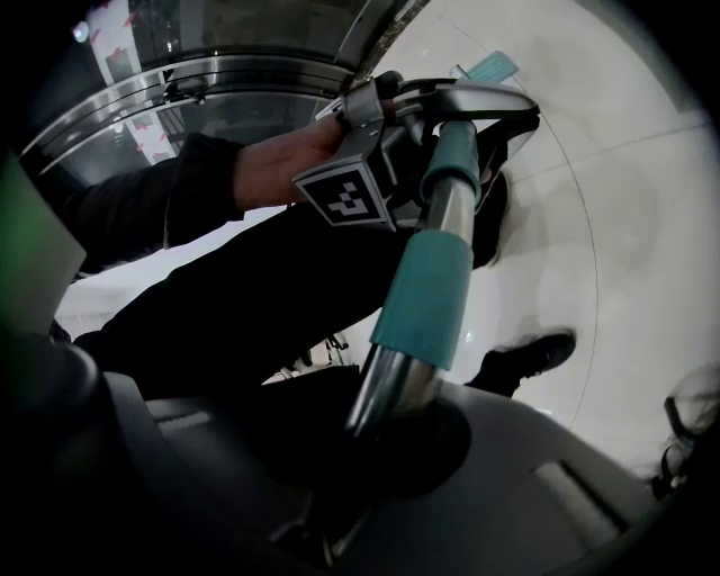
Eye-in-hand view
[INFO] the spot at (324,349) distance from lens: 1786 millimeters
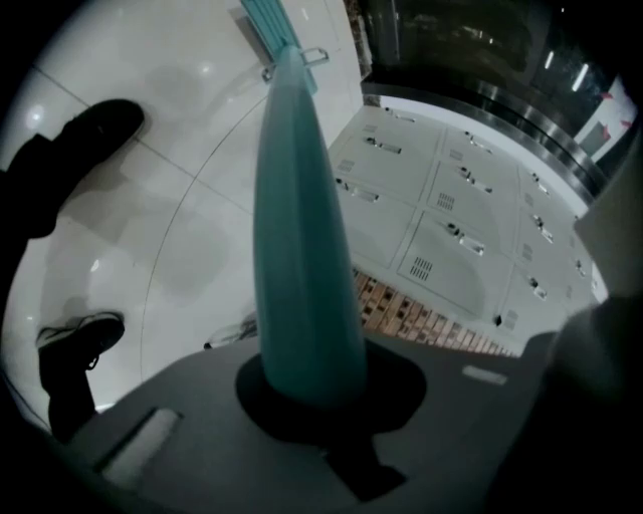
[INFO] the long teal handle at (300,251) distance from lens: 67 millimeters
